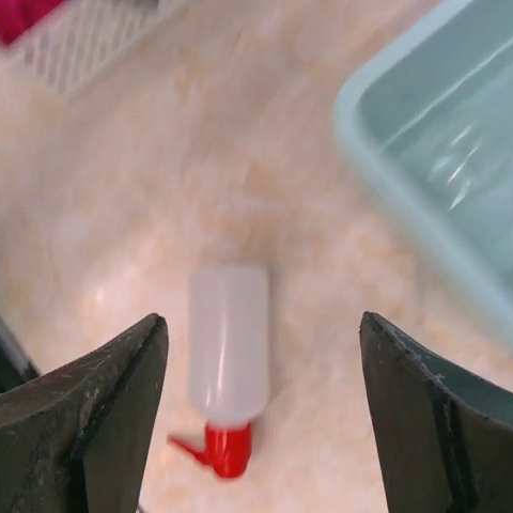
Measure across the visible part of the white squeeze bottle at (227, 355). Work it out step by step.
Physical size ≈ 14.3 cm
Edge pixels: (212, 470), (240, 265)
Size in the image = √((240 - 212)² + (470 - 265)²) = 207 px
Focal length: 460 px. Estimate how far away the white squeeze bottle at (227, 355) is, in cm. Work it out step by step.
Distance = focal length × physical size / size in the image = 460 × 14.3 / 207 = 31.8 cm
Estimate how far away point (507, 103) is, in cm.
37.1
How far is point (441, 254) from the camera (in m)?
0.222
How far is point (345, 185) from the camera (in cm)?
37.7
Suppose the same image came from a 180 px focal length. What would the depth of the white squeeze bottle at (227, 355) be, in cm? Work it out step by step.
Distance = focal length × physical size / size in the image = 180 × 14.3 / 207 = 12.4 cm
